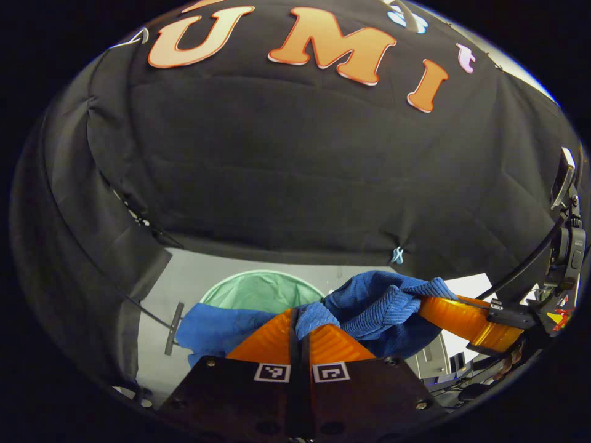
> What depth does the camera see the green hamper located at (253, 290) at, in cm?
about 59.5 centimetres
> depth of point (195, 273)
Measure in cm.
about 93.6 centimetres
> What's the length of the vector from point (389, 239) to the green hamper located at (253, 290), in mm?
about 905 millimetres
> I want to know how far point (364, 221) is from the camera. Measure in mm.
about 986 millimetres
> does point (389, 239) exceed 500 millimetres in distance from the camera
yes
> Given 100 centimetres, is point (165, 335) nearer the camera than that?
yes
